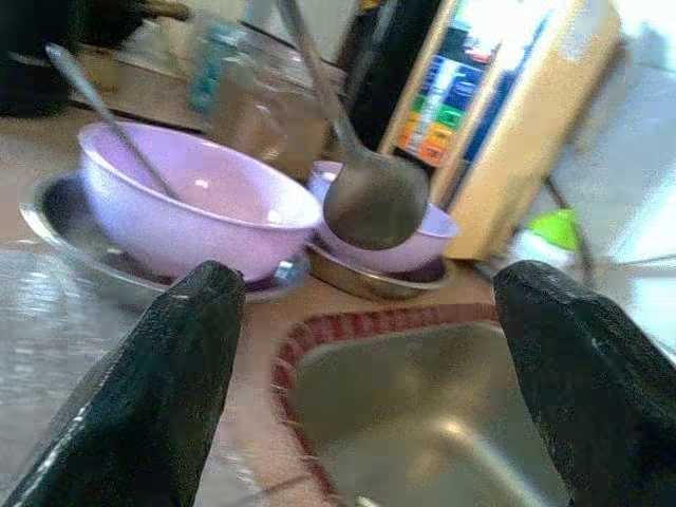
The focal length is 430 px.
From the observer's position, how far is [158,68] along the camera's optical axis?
2.530ft

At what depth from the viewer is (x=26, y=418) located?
154 millimetres

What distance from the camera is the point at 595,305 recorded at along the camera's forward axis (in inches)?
2.78

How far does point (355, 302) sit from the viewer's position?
1.081 feet

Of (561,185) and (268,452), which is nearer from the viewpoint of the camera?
(268,452)

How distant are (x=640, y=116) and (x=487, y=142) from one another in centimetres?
19.3

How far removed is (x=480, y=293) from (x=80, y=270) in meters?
0.373

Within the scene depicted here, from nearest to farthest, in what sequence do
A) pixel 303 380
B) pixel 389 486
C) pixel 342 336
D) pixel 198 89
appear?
1. pixel 303 380
2. pixel 342 336
3. pixel 389 486
4. pixel 198 89

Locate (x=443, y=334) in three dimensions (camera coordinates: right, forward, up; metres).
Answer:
(0.096, 0.386, -0.078)

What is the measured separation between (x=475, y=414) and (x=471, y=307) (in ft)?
0.386

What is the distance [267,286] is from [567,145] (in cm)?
42.2

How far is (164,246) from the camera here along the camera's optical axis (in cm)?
21.1

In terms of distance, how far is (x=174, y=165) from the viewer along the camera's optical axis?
30.0cm

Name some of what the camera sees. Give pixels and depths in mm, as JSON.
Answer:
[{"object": "rounded bowl", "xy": [425, 239], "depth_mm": 339}]

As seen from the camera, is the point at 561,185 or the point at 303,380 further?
the point at 561,185

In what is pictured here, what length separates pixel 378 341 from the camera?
32.6 centimetres

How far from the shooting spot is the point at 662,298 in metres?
0.424

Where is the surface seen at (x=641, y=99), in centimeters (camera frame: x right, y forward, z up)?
(32.1, 44.5, 15.8)
